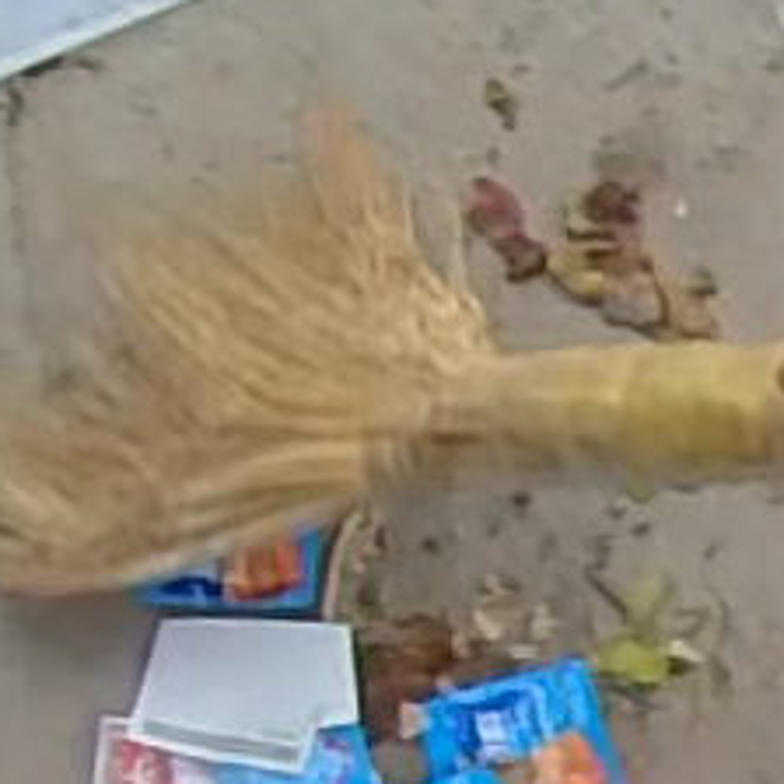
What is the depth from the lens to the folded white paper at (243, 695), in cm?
89.9
